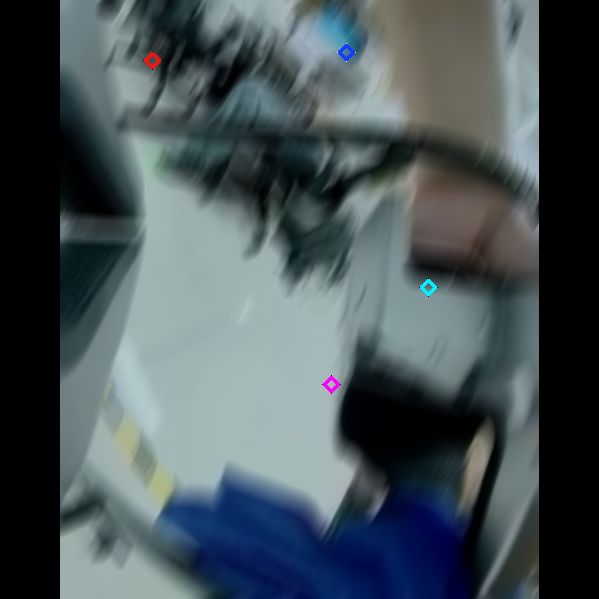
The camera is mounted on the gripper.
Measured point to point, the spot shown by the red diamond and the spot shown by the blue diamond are 1.36 m apart.
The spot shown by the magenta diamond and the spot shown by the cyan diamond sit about 1.47 m from each other.
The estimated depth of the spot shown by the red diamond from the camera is 0.92 m.
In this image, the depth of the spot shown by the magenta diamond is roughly 1.51 m.
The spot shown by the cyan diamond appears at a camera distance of 0.13 m.
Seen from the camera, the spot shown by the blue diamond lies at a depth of 1.27 m.
